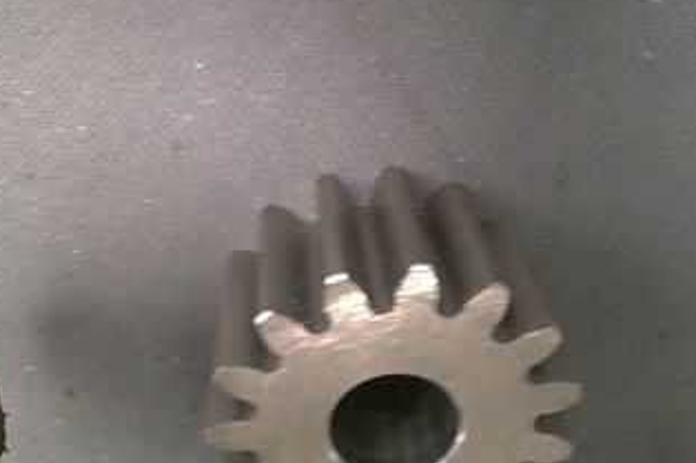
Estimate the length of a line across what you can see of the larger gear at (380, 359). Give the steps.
Actual size ≈ 4.2 cm
Endpoints: (217, 336), (579, 388)
Apparent size = √((579 - 217)² + (388 - 336)²) = 366 px
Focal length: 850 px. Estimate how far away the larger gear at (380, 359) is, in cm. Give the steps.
Depth = focal length · actual size / apparent size = 850 · 4.2 / 366 = 9.8 cm
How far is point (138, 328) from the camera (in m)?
0.121
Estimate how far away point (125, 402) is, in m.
0.127
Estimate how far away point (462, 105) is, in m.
0.109
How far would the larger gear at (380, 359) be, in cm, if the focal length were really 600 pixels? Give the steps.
Depth = focal length · actual size / apparent size = 600 · 4.2 / 366 = 6.9 cm
